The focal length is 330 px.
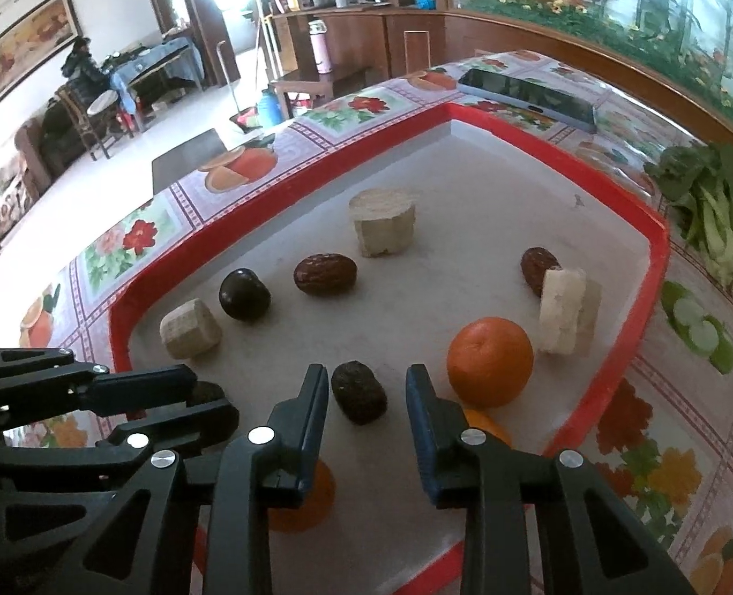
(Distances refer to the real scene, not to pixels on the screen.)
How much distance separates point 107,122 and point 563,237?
376.6cm

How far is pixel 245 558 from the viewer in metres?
0.042

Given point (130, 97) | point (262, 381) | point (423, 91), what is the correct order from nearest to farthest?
1. point (262, 381)
2. point (423, 91)
3. point (130, 97)

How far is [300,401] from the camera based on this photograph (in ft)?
0.311

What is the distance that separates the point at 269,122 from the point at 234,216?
5.281 ft

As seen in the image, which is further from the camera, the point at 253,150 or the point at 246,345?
the point at 253,150

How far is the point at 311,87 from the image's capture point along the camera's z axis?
1.136 m

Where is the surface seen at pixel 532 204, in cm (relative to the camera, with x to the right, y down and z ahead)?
(11.1, -6.1, 19.4)

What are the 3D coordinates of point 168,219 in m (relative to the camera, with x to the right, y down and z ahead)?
(-0.154, -0.060, 0.218)

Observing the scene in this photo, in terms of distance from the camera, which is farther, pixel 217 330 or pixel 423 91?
pixel 423 91

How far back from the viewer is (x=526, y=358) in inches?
4.46

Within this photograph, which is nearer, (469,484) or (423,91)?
(469,484)

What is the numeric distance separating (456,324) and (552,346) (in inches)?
1.88

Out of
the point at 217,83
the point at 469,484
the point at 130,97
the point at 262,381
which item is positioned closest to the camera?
the point at 469,484

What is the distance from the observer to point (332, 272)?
0.522 feet

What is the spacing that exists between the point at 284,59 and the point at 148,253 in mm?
1995

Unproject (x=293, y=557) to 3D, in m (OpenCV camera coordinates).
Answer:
(-0.029, 0.106, 0.101)

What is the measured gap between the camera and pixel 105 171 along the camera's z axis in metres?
2.044

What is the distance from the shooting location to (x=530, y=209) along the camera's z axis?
0.628ft

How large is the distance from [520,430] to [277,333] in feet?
0.402

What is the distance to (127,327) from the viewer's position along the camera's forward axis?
157mm

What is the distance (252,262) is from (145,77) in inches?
138.44

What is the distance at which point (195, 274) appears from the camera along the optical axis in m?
0.181
